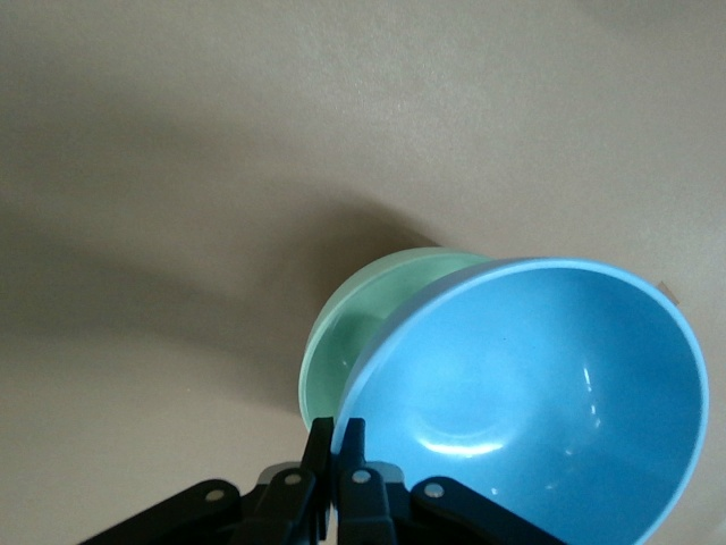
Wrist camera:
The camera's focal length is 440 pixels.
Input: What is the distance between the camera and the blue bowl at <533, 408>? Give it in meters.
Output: 0.182 meters
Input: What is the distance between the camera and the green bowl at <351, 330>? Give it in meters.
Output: 0.217 meters
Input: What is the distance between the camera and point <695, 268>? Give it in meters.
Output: 0.308 meters
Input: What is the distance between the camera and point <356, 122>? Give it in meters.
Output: 0.217 meters
